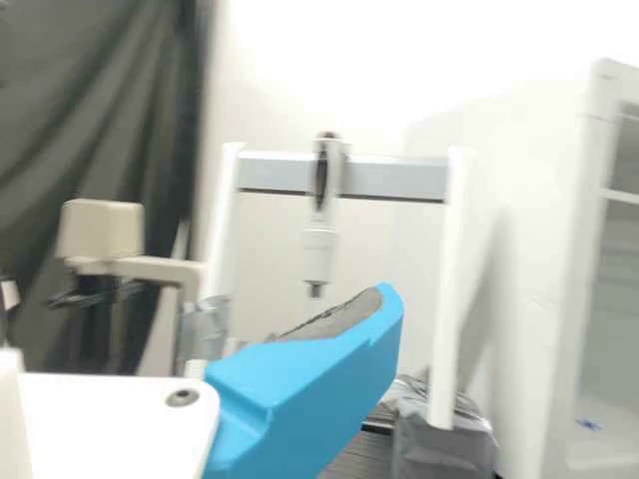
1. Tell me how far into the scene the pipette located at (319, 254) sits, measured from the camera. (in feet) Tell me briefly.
About 1.5 ft.
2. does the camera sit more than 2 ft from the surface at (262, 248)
yep
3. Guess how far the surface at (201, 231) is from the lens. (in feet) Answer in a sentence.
I'd estimate 4.7 ft.
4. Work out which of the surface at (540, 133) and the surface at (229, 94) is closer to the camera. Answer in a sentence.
The surface at (540, 133) is closer.
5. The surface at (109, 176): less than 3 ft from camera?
nope
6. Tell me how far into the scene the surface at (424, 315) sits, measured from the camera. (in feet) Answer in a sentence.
The surface at (424, 315) sits about 2.1 ft away.
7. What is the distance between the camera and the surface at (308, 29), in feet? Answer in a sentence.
That's 4.3 ft.
